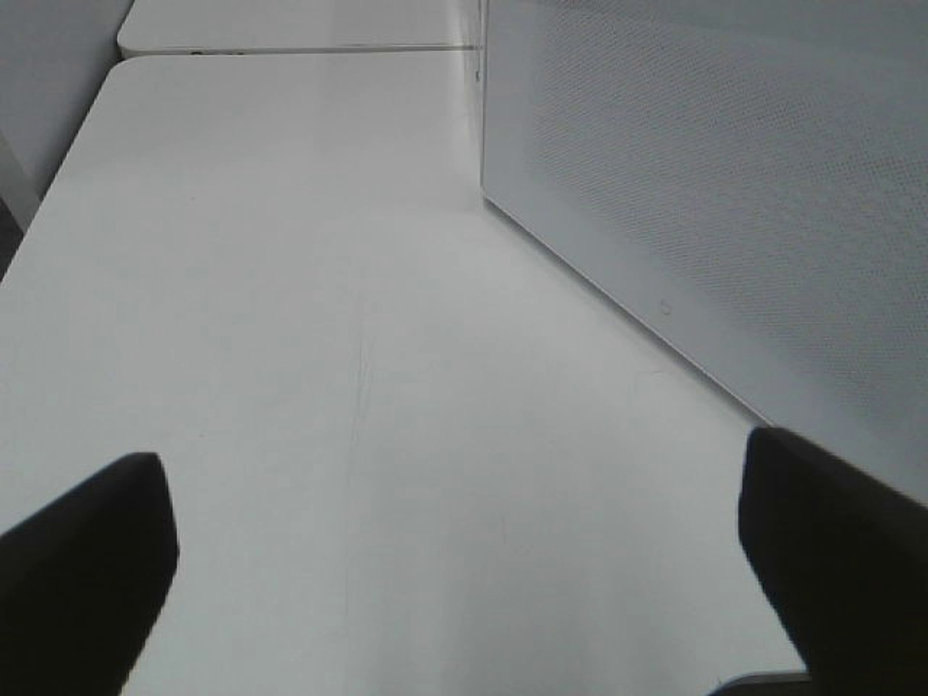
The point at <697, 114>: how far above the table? Approximately 0.161 m.
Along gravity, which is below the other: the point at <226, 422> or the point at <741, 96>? The point at <226, 422>.
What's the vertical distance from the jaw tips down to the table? Approximately 0.252 m.
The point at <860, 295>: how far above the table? Approximately 0.123 m.
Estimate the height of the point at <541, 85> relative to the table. Approximately 0.126 m.
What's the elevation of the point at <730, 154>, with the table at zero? Approximately 0.151 m.
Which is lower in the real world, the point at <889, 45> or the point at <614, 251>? The point at <614, 251>.
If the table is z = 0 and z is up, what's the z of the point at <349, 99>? Approximately 0.000 m.
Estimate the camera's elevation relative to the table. Approximately 0.364 m.
